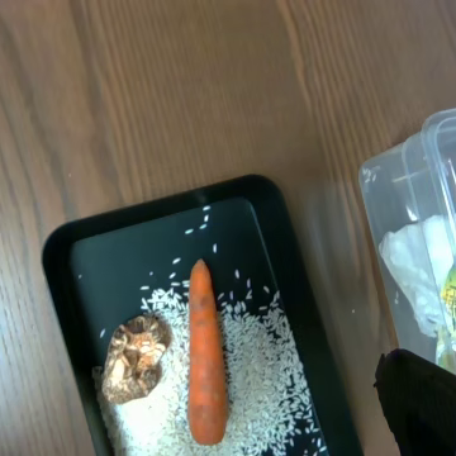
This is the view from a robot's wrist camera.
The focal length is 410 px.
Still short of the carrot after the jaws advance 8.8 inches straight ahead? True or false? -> false
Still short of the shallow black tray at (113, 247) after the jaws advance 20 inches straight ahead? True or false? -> false
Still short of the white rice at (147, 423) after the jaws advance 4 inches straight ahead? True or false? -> true
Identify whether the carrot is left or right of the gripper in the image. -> right
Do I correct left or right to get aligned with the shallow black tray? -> left
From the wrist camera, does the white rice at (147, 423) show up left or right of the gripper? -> left
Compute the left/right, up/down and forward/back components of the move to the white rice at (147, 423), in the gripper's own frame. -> 1.1 inches to the left, 7.8 inches down, 5.7 inches forward
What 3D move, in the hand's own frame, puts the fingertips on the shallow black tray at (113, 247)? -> 2.2 inches to the left, 3.3 inches down, 8.4 inches forward
